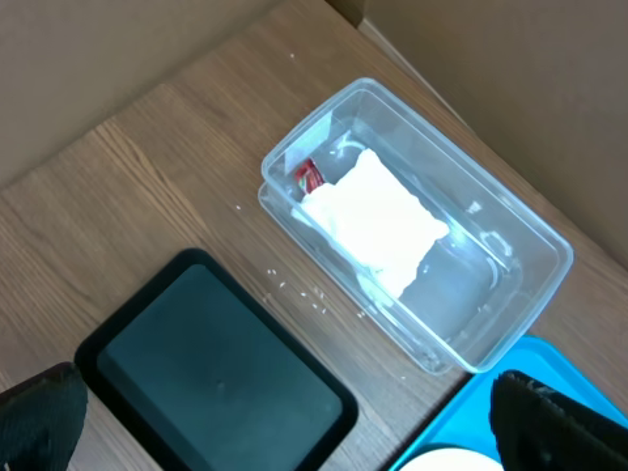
Looking at pixel 37,140 and pixel 291,96, what sits nearer the lens is pixel 37,140.
Pixel 37,140 and pixel 291,96 sit about 33.8 cm from each other.
Along the camera's viewing axis, pixel 404,162 is 57.9 cm out.
The distance separating pixel 404,162 and pixel 563,81 is roughly 19.6 cm.
In camera coordinates, pixel 435,228 has a depth of 55.3 cm.
